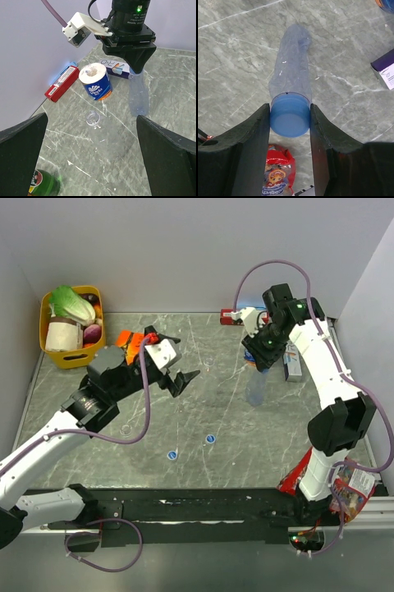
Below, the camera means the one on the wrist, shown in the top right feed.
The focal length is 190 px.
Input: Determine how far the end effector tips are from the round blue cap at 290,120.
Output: 0.014 m
